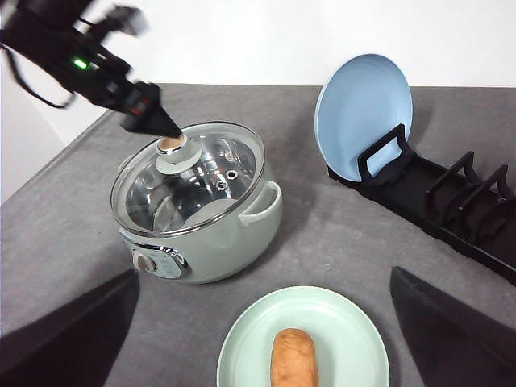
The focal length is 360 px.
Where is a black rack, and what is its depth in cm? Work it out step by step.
Position in the image: (434, 205)
Endpoints: (421, 227), (462, 156)
Span in the image = √((462 - 421)² + (227 - 156)²) = 82 px
Physical span ≈ 11.5 cm
Depth = focal length · physical span / span in the image = 360 · 11.5 / 82 = 50.5 cm
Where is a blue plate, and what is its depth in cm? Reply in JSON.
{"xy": [364, 100], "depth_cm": 59.6}
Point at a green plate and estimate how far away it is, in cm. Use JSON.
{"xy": [350, 350], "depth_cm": 43.9}
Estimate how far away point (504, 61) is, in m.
0.686
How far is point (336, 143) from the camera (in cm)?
58.4
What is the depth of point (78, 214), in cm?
75.6
